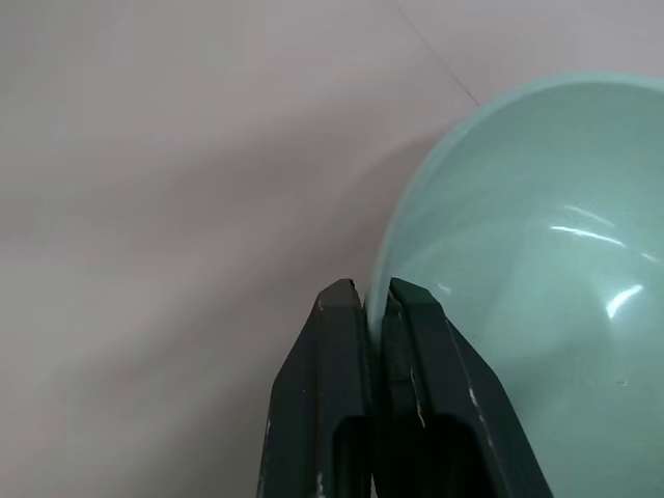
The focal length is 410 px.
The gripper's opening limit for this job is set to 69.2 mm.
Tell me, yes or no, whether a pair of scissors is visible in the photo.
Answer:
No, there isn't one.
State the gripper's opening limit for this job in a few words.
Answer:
69.2 mm
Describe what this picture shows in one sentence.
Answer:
A black two-fingered gripper is positioned around the rim of a pale green bowl on a plain, light-coloured surface.
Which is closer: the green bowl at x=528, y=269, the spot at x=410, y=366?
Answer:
The spot at x=410, y=366.
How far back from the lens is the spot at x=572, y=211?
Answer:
Roughly 125 mm.
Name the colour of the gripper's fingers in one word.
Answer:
Black
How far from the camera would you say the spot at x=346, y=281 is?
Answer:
Roughly 83 mm.
